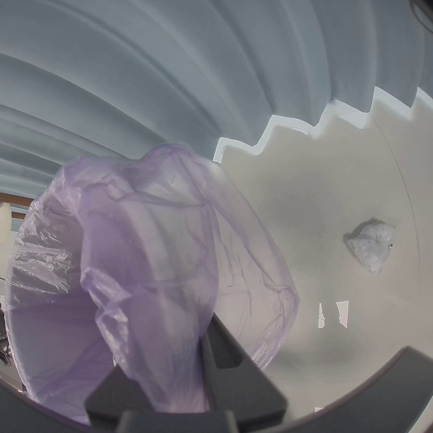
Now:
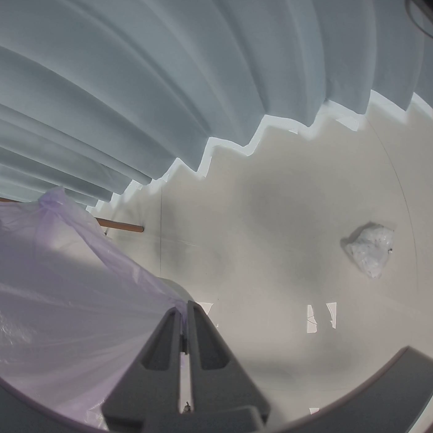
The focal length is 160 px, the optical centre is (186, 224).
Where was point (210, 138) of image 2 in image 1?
[220, 139]
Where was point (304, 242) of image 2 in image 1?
[309, 238]
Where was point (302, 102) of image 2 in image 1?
[306, 103]
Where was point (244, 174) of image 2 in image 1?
[253, 172]
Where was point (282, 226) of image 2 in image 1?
[289, 222]
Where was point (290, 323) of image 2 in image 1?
[295, 314]
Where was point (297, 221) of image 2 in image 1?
[303, 217]
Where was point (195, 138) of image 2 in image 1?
[207, 139]
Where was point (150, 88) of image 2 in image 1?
[162, 95]
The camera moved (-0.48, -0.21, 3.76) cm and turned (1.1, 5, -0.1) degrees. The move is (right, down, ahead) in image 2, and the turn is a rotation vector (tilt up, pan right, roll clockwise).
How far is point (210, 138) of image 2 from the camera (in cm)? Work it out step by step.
Match in image 1: (220, 139)
Lens distortion: too large to triangulate
Depth by eye ~ 55.3 cm
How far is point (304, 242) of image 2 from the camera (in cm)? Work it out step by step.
Match in image 1: (309, 238)
Lens distortion: too large to triangulate
Depth by eye ~ 34.4 cm
